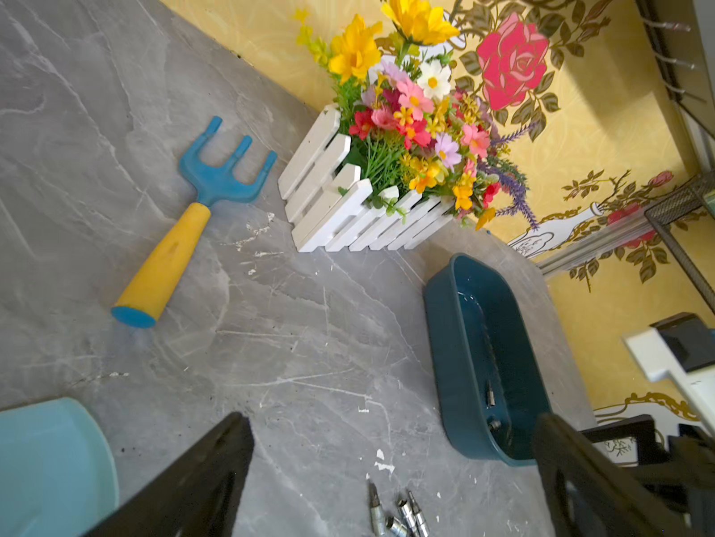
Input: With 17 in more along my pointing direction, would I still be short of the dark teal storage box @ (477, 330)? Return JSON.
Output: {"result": false}
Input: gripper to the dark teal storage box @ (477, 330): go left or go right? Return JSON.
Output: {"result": "right"}
